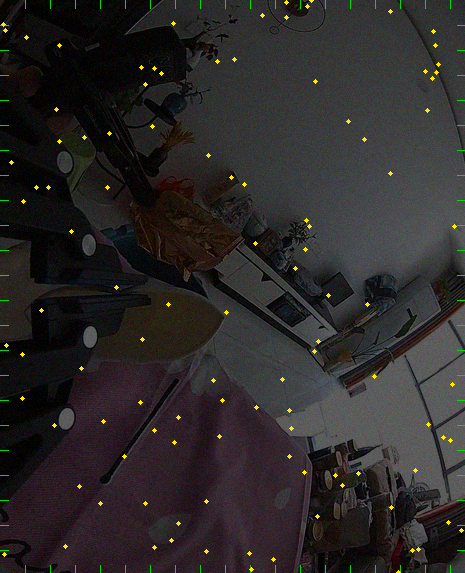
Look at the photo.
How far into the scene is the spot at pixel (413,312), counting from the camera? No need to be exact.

2.6 m

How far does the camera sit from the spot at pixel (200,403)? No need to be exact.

0.2 m

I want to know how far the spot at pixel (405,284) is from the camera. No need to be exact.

2.8 m

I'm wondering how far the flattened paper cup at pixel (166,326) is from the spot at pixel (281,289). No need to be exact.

1.9 m

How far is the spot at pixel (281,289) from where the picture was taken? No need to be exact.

2.0 m

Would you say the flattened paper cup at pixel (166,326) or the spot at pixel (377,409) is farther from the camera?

the spot at pixel (377,409)

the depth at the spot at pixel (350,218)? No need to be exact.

2.1 m

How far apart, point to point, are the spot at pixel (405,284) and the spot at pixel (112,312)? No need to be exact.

3.5 m

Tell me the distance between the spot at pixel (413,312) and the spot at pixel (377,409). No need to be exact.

1.9 m

